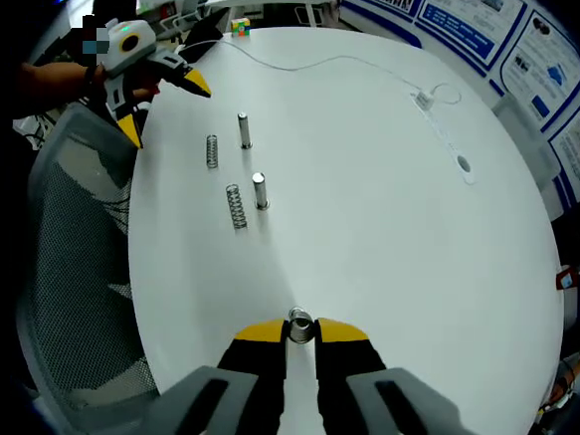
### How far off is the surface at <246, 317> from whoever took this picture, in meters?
Looks like 0.197 m.

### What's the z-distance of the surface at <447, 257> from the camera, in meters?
Somewhere near 0.232 m.

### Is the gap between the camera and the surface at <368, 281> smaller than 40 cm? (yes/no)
yes

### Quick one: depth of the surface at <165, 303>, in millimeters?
The camera is 194 mm from the surface at <165, 303>.

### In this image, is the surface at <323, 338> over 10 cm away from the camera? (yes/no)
no

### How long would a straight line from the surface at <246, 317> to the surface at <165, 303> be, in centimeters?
~9.7 cm

